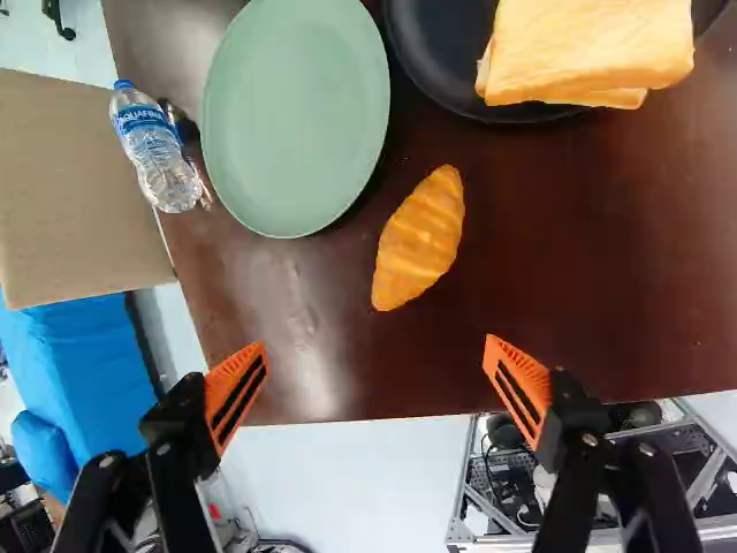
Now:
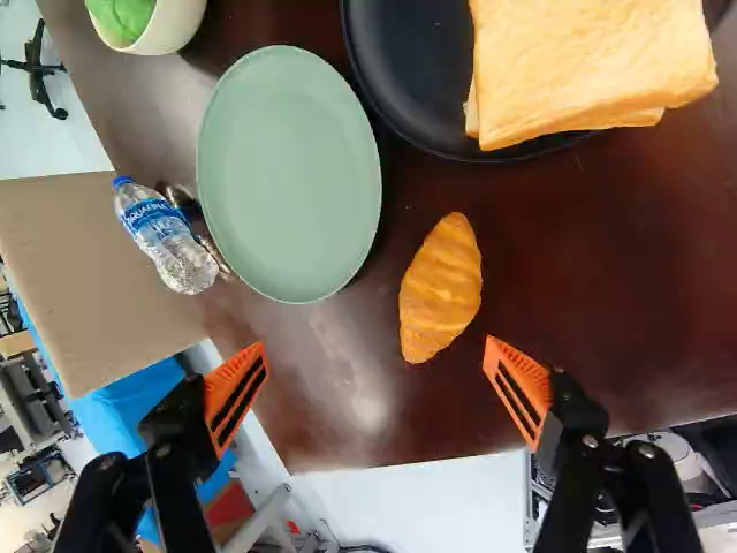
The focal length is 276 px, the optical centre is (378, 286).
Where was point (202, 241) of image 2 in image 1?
[191, 163]
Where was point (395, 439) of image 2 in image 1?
[349, 394]
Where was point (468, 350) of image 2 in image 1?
[434, 307]
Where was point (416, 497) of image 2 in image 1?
[349, 494]
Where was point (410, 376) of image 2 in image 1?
[374, 328]
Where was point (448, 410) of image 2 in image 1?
[403, 367]
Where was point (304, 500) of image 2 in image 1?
[230, 479]
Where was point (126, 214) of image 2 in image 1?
[119, 114]
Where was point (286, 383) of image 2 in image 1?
[246, 326]
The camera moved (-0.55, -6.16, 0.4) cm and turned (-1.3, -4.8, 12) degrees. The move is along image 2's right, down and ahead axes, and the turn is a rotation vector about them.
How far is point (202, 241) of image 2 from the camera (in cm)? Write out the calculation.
Same point in image 1: (191, 163)
Lens distortion: small
Corrected for the turn = (191, 163) rotated by (1.3, 4.8, -12) degrees = (201, 200)
Disparity in y = 200 − 241 = -41 px
Pixels from centre = 200 − 286 = -86 px
Depth = (focal length × move down − pixels from centre × move ahead) / disparity = (276 × (-6.16) − (-86) × 0.4) / (-41) = (-1700.16 − (-34.4)) / (-41) = -1665.76 / (-41) = 40.6 cm
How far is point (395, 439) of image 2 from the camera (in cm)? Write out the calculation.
Same point in image 1: (349, 394)
Lens distortion: small
Corrected for the turn = (349, 394) rotated by (1.3, 4.8, -12) degrees = (394, 388)
Disparity in y = 388 − 439 = -51 px
Pixels from centre = 388 − 286 = 102 px
Depth = (focal length × move down − pixels from centre × move ahead) / disparity = (276 × (-6.16) − 102 × 0.4) / (-51) = (-1700.16 − 40.8) / (-51) = -1740.96 / (-51) = 34.1 cm
